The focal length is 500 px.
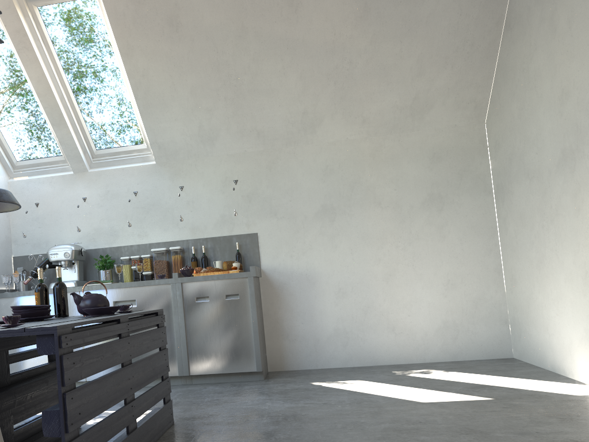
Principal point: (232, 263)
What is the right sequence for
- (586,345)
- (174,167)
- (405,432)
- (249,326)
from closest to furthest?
(405,432) < (586,345) < (249,326) < (174,167)

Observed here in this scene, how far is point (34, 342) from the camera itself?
309cm

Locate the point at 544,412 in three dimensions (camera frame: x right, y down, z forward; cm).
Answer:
(186, 89, 302)

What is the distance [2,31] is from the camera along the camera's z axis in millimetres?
4834

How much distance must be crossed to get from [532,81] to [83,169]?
4.44 metres

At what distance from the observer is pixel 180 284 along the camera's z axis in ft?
16.1

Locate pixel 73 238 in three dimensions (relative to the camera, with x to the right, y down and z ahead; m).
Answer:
(-1.79, -0.29, 5.71)

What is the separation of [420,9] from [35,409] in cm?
443

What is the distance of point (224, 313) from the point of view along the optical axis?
486 cm

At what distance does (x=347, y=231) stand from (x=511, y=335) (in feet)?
6.16

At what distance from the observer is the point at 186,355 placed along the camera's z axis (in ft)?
16.0

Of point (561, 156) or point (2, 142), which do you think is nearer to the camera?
point (561, 156)

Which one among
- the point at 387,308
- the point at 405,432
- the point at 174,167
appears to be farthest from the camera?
the point at 174,167

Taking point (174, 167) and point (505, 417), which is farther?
point (174, 167)

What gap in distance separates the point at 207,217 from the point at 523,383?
129 inches

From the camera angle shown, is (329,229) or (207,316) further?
(329,229)

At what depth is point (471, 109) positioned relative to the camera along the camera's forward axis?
16.4ft

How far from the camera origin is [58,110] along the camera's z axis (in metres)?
5.20

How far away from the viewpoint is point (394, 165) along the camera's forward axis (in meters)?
5.20

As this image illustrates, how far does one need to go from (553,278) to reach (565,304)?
0.24 meters

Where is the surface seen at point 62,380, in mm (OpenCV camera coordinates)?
(-697, 475, 2050)

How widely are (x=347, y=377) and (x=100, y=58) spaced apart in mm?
3872

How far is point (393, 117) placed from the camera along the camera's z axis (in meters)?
5.08
